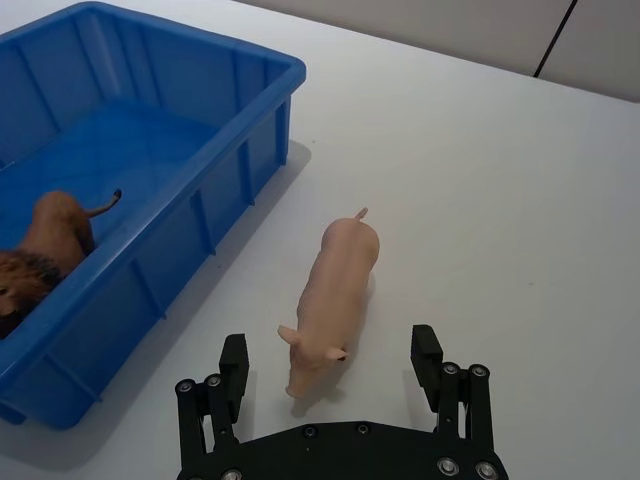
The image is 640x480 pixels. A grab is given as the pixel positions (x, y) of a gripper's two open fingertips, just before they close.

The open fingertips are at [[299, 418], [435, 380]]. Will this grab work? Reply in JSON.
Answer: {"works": false, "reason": "slips"}

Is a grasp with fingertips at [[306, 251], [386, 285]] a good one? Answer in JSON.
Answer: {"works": true}

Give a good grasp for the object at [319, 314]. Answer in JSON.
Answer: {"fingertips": [[284, 293], [380, 327]]}

